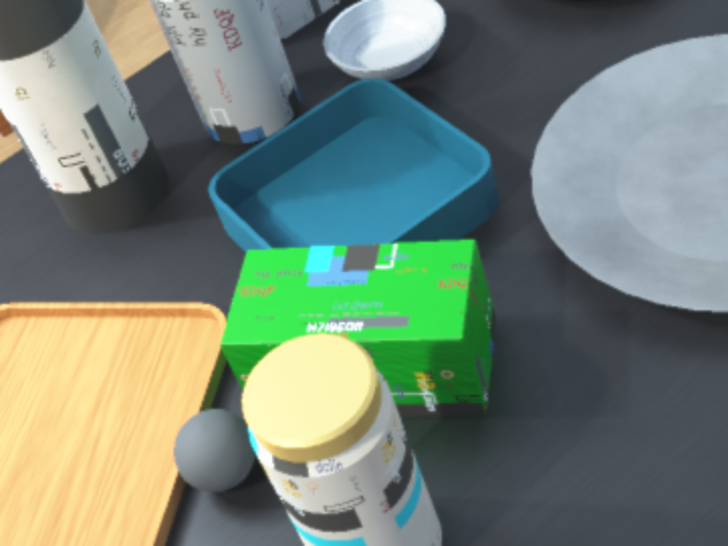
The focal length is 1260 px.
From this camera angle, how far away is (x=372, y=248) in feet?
2.218

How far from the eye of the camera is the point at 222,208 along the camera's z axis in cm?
77.7

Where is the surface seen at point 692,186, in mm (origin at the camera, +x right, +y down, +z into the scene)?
(193, -51, 736)

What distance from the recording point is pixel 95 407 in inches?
28.94

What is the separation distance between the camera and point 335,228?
78.6 centimetres

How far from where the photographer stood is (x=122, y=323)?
77.6cm

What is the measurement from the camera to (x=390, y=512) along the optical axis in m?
0.561

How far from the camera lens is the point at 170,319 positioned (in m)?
0.768

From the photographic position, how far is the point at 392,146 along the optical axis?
0.825m

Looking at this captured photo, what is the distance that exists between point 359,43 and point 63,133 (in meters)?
0.236

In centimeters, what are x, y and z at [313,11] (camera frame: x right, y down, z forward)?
(-3.8, -19.8, 94.1)
